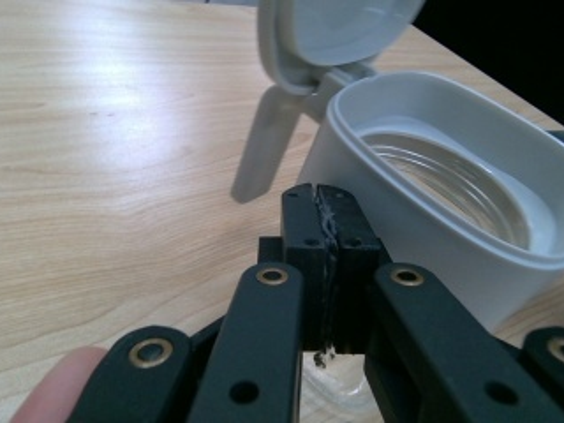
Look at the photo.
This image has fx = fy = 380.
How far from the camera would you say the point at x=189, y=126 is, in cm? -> 25.6 centimeters
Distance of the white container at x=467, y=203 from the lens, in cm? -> 14.6 centimeters
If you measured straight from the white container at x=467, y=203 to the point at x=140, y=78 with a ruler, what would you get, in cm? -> 24.1 centimeters
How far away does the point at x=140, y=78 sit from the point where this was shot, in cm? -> 28.1 centimeters
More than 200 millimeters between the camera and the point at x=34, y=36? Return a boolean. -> True
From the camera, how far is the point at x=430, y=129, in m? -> 0.157 meters
